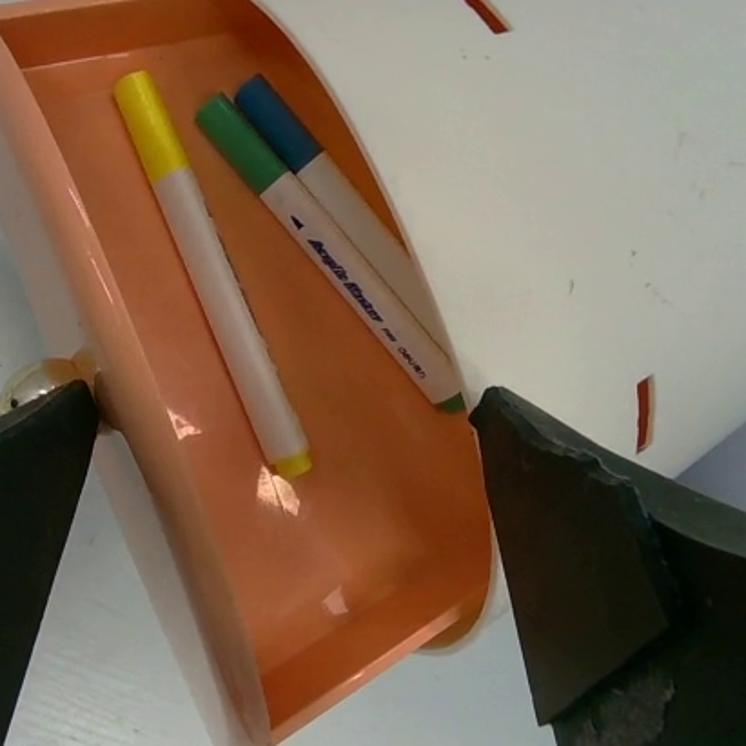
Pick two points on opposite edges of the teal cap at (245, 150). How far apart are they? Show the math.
Physical span ~ 2.9 cm
Endpoints: (206, 103), (272, 182)
Apparent span = sqrt((272 - 206)**2 + (182 - 103)**2) = 103 px
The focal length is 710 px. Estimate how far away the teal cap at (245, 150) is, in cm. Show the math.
Distance from the camera = focal length * physical span / apparent span = 710 * 2.9 / 103 = 20.0 cm
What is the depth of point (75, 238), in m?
0.14
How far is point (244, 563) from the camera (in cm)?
19.0
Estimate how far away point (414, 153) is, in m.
0.15
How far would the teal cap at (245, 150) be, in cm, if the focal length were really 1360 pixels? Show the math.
Distance from the camera = focal length * physical span / apparent span = 1360 * 2.9 / 103 = 38.3 cm
